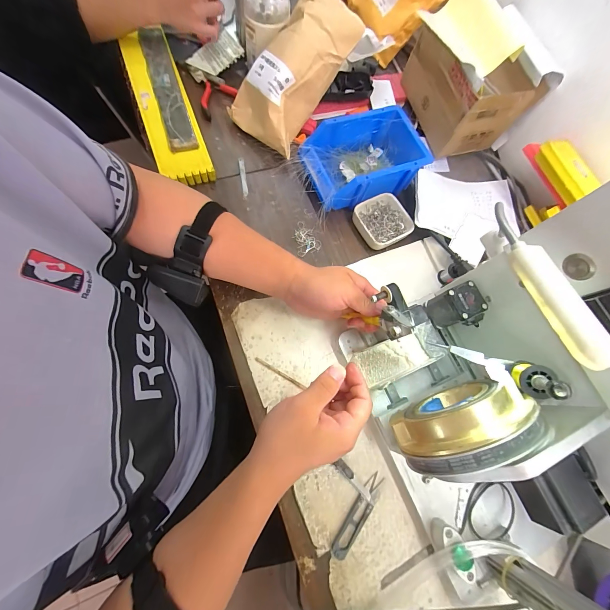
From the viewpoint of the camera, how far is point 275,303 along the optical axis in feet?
1.408

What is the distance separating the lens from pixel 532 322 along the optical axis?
33.0 cm

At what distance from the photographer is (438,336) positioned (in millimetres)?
396

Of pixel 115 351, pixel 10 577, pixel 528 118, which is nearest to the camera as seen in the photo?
pixel 10 577

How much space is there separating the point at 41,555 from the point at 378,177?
51.2cm

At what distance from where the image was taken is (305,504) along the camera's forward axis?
357 millimetres

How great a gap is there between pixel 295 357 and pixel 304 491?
16.7cm

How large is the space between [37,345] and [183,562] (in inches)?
8.55

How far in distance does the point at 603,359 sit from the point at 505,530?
1.070 ft

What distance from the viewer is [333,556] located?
34.8cm

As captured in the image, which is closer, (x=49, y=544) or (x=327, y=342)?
(x=49, y=544)

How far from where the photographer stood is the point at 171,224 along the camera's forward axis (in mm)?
333

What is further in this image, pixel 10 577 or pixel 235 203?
pixel 235 203

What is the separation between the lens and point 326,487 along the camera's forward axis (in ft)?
1.211

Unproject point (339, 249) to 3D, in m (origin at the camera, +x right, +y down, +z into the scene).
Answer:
(0.056, -0.091, 0.473)

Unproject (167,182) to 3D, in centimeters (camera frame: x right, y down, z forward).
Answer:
(-16.2, -14.3, 33.8)

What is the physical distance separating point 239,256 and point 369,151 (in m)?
0.349

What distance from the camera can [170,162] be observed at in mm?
454

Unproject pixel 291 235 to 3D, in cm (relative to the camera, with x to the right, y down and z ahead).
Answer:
(-2.3, -11.3, 46.8)

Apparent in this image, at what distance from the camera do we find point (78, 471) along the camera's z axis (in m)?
0.222

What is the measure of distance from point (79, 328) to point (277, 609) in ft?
3.462

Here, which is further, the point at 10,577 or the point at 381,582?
the point at 381,582

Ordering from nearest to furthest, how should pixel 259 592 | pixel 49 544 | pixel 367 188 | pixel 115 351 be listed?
pixel 49 544, pixel 115 351, pixel 367 188, pixel 259 592
